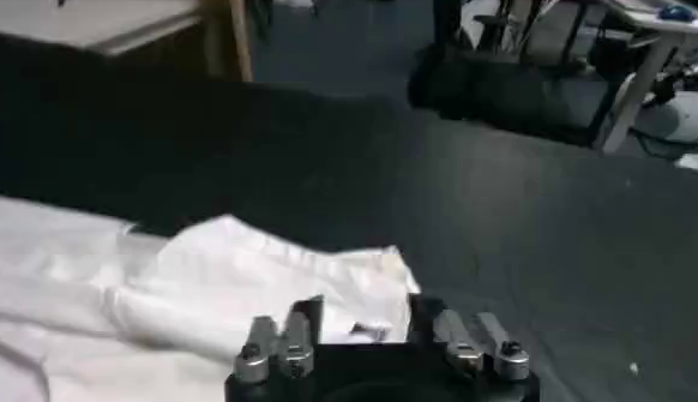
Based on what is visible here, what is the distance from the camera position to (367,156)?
1.637 feet

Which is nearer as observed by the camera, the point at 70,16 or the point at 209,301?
the point at 209,301

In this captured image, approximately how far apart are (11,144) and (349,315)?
18.86 inches

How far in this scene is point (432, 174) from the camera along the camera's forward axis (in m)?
0.47

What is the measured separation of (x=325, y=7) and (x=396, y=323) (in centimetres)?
475.6

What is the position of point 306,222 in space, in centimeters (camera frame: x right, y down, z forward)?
(-4.3, 2.2, 39.3)

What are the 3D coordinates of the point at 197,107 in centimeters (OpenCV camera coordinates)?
(-22.3, -13.7, 57.6)

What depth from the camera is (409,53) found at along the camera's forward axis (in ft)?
11.27

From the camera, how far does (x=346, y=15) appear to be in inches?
168.48

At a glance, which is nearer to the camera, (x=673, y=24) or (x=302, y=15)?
(x=673, y=24)

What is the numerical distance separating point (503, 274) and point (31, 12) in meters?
1.18

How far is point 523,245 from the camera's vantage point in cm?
38.5

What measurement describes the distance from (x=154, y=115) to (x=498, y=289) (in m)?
0.49

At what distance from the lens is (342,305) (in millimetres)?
276

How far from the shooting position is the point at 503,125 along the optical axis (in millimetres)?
1529

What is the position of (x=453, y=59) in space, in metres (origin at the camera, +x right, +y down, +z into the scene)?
(0.389, -0.523, 1.460)

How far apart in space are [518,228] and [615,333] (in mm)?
129

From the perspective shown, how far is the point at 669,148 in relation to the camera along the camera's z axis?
2.14 meters

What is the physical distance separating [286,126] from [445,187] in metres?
0.24

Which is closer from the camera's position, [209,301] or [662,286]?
[209,301]

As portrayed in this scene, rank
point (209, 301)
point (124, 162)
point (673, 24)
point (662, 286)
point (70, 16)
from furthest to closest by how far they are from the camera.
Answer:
point (673, 24)
point (70, 16)
point (124, 162)
point (662, 286)
point (209, 301)

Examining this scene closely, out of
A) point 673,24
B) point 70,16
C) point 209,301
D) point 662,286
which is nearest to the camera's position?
point 209,301

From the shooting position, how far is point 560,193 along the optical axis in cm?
45.9
